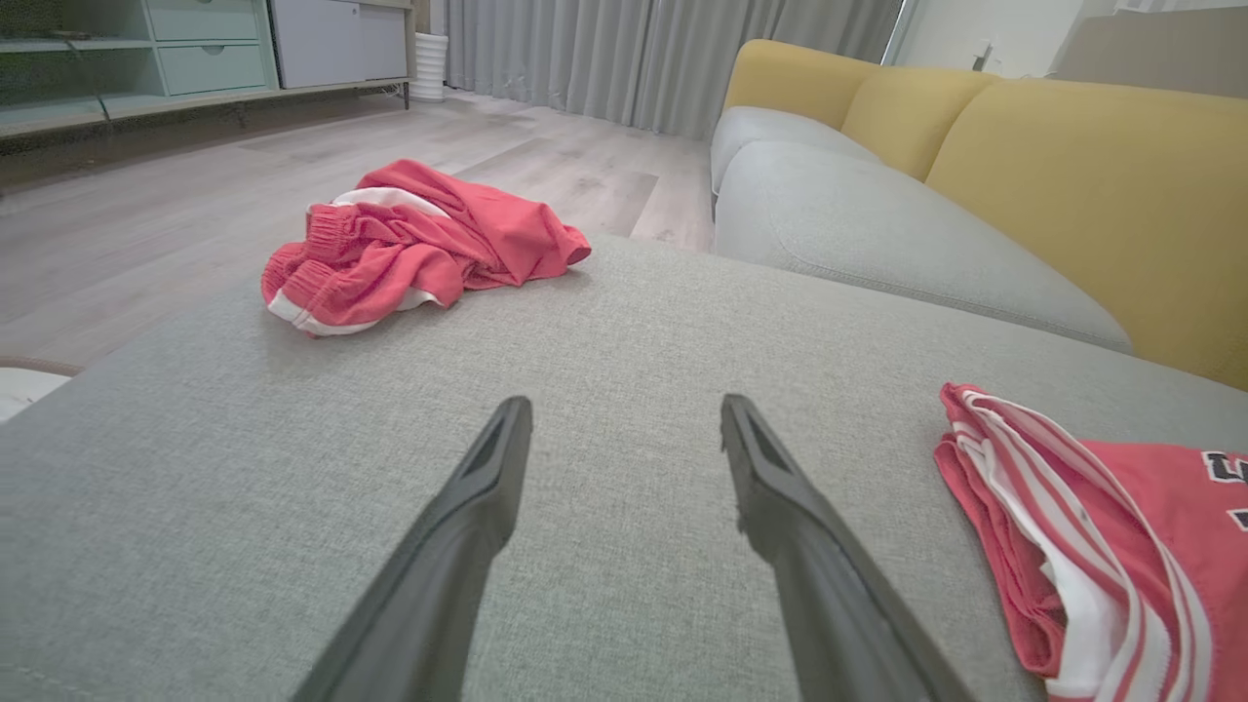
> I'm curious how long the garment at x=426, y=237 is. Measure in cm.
18.3
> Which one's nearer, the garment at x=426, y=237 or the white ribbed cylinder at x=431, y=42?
garment
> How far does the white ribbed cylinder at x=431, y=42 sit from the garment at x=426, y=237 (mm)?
3207
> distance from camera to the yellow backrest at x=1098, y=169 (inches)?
33.1
